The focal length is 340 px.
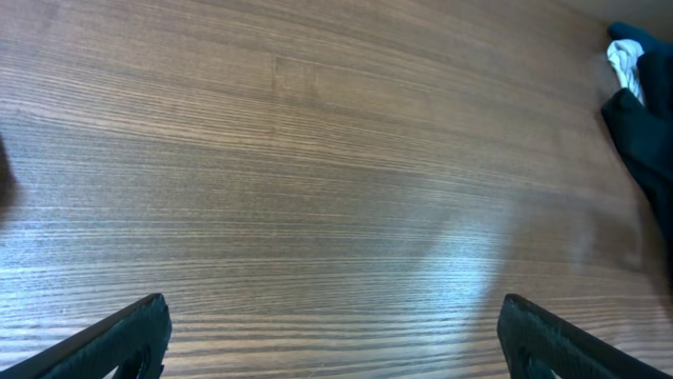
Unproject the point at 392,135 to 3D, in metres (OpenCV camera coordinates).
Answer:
(0.054, -0.053, 0.330)

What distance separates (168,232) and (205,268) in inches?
1.34

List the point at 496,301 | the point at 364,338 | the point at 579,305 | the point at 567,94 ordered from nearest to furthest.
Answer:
the point at 364,338 < the point at 496,301 < the point at 579,305 < the point at 567,94

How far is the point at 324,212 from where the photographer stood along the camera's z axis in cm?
27.1

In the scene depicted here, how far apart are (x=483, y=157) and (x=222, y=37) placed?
0.939 feet

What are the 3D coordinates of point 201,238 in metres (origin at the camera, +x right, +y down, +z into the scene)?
(-0.091, 0.032, 0.228)

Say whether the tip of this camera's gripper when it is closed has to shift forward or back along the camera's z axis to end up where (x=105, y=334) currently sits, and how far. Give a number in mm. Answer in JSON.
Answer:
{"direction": "back", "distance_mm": 25}

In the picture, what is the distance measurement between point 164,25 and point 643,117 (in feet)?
2.025

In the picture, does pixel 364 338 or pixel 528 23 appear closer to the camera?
pixel 364 338

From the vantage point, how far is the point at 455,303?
0.287 meters

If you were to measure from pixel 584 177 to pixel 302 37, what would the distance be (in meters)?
0.387

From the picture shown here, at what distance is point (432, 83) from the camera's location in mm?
382

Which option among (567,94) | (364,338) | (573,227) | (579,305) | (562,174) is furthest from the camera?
(567,94)

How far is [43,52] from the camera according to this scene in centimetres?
23.2

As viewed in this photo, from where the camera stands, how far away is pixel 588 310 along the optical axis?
0.347 m

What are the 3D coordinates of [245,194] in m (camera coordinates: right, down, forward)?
(-0.067, 0.003, 0.251)

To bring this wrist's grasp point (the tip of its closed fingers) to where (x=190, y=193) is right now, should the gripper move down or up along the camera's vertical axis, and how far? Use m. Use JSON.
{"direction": "up", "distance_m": 0.032}

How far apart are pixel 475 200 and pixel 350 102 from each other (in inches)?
6.22

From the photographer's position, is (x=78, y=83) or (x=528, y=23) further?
(x=528, y=23)

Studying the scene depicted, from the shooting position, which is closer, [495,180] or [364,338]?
[364,338]

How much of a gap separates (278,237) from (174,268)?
0.071m

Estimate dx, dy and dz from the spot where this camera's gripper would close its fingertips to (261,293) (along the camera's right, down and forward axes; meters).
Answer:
(-0.050, 0.035, 0.135)

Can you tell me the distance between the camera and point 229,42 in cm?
29.6

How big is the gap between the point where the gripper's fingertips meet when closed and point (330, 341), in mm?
158

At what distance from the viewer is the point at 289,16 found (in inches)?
13.17

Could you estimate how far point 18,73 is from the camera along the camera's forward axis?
8.72 inches

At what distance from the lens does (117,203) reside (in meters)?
0.216
